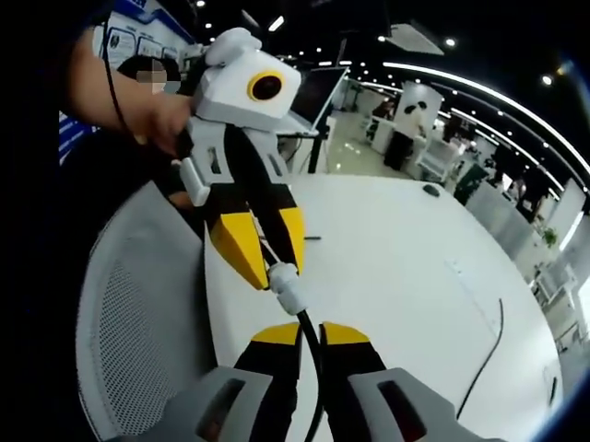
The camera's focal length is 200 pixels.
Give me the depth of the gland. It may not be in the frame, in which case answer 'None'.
Looks like 0.113 metres.

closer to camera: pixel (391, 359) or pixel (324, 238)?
pixel (391, 359)

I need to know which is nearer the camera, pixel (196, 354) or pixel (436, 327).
Pixel (196, 354) is closer.

